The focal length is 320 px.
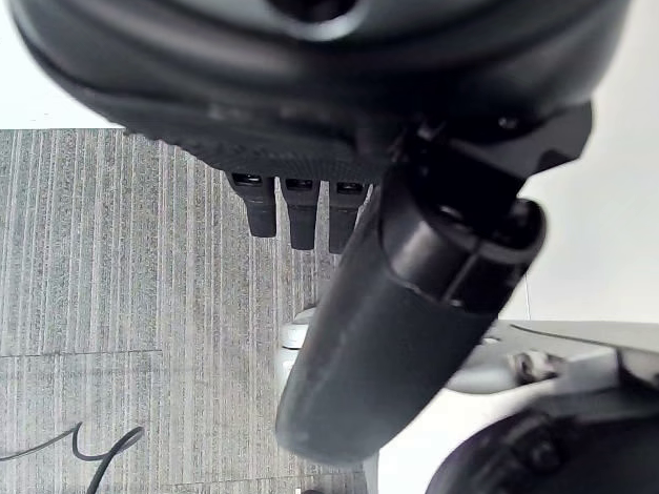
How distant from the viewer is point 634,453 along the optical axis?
0.058 m

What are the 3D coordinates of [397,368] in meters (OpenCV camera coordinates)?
(0.014, 0.024, 0.062)

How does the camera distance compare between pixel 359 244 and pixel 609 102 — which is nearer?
pixel 359 244

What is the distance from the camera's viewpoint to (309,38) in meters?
0.045

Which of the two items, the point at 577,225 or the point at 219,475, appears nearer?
the point at 577,225

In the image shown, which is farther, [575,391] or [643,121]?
[643,121]

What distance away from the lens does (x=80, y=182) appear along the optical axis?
2.166ft

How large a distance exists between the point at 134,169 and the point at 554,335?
2.485 ft

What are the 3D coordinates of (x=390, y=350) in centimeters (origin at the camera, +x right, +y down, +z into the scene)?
(1.2, 2.0, 6.0)

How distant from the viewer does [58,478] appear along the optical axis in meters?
0.560

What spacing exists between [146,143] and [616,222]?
80.4cm

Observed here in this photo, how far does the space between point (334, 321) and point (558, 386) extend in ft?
0.217

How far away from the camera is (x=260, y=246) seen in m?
0.649

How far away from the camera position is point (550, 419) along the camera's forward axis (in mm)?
71

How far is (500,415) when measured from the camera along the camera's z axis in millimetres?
77

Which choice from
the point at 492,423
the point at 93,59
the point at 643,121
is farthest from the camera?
the point at 643,121

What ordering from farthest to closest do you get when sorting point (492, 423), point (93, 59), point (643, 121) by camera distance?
point (643, 121), point (492, 423), point (93, 59)

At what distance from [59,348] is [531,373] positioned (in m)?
0.774

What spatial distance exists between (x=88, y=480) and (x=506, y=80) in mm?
819

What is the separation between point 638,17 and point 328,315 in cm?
49.8

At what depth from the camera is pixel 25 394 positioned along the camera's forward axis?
0.584 metres

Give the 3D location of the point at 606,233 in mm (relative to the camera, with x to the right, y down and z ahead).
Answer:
(346, -16, 381)

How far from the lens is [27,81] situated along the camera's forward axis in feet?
1.568
